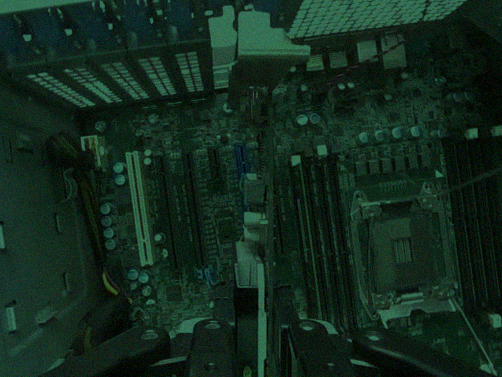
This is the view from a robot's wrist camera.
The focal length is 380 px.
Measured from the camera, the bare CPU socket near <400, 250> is 30.5 centimeters away.
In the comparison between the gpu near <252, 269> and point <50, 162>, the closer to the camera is the gpu near <252, 269>.
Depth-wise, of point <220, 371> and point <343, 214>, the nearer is point <220, 371>.
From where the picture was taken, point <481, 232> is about 30.8 centimeters away.
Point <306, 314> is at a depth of 29.8 centimeters.
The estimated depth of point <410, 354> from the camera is 9.3 centimeters.
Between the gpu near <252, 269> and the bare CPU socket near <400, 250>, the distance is 19.9 centimeters.
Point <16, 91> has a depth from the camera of 20.3 centimeters.
